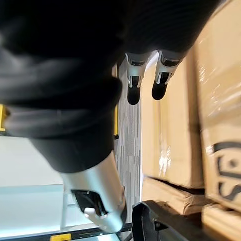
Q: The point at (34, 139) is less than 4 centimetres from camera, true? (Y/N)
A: N.
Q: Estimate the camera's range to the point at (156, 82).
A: Approximately 16.0 centimetres.
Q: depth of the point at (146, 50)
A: Approximately 8.7 centimetres.
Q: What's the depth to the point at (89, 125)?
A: I'd say 6.5 centimetres.
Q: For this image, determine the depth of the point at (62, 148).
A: Somewhere near 7.0 centimetres.
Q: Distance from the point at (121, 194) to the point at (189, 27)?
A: They're about 11.5 centimetres apart.
